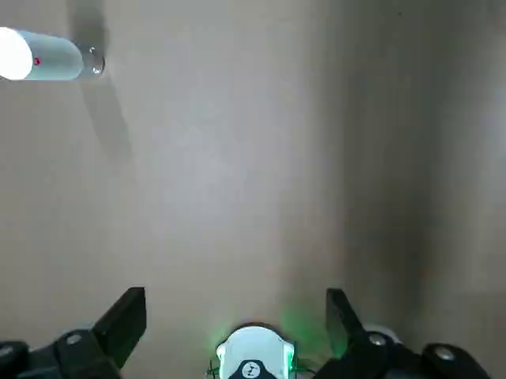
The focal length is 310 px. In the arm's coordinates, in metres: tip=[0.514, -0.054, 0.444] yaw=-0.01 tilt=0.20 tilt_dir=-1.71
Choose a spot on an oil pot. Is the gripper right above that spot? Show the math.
Oil pot: at (43, 59)
Spot straight below the gripper: (260, 143)
Gap right in the image ≈ -0.275 m
Gap up in the image ≈ 0.138 m
Image right, in the arm's axes = (cos(yaw), sin(yaw)) = (cos(-0.01), sin(-0.01)) = (1.000, -0.010)
Image up, in the arm's axes = (-sin(yaw), cos(yaw)) = (0.010, 1.000)
Move = gap right · image right + gap up · image up = -0.275 · (1.000, -0.010) + 0.138 · (0.010, 1.000) = (-0.274, 0.141) m
Target = tip + move = (0.514, -0.054) + (-0.274, 0.141) = (0.240, 0.087) m
Length of the move = √((-0.274)² + 0.141²) = 0.308 m
Lined up (within 0.02 m)? 0.308 ≥ 0.02, so no
